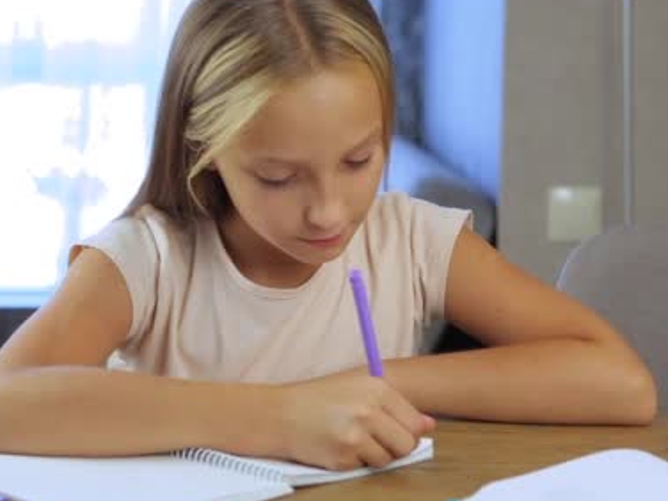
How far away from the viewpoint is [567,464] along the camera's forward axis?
0.93m

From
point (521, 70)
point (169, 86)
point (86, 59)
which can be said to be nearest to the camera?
point (169, 86)

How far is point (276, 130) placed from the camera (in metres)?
1.10

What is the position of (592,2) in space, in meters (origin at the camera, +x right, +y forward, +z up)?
(0.48, 2.56, 0.46)

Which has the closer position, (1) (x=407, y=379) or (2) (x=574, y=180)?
(1) (x=407, y=379)

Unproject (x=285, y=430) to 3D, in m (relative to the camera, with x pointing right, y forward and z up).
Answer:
(-0.03, 0.96, -0.13)

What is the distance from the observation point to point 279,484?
89 cm

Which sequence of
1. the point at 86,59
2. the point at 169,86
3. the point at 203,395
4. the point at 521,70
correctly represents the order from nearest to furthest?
the point at 203,395
the point at 169,86
the point at 521,70
the point at 86,59

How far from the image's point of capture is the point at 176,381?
102cm

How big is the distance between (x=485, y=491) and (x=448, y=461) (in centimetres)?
10

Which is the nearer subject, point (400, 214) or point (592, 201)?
point (400, 214)

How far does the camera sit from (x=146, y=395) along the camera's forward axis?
1001 mm

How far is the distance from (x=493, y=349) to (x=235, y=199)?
27 cm

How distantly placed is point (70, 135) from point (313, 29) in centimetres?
227

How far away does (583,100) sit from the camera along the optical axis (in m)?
2.58

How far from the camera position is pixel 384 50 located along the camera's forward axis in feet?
4.01

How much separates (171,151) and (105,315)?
164mm

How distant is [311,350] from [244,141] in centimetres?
32

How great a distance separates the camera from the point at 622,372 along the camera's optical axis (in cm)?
117

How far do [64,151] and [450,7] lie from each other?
102cm

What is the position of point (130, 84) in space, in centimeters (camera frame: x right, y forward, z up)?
(-51, 335, 41)

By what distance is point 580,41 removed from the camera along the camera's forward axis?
257cm

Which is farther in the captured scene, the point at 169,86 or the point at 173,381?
the point at 169,86
